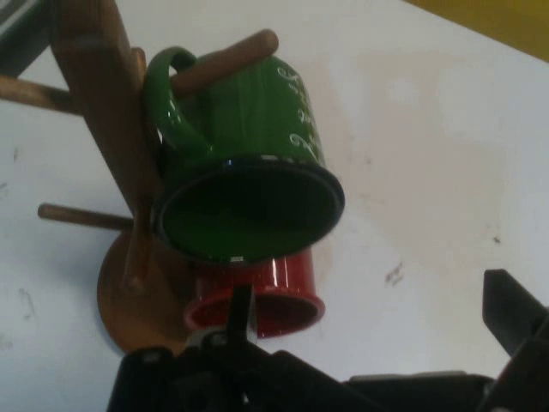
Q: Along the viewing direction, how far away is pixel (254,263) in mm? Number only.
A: 270
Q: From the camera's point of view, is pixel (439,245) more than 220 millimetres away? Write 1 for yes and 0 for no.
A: 1
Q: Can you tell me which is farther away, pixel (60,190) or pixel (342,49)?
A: pixel (342,49)
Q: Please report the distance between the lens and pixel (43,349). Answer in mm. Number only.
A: 432
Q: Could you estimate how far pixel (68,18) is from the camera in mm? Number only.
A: 174
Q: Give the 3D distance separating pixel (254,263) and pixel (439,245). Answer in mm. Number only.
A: 265
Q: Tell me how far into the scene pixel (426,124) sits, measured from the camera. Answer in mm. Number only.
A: 537
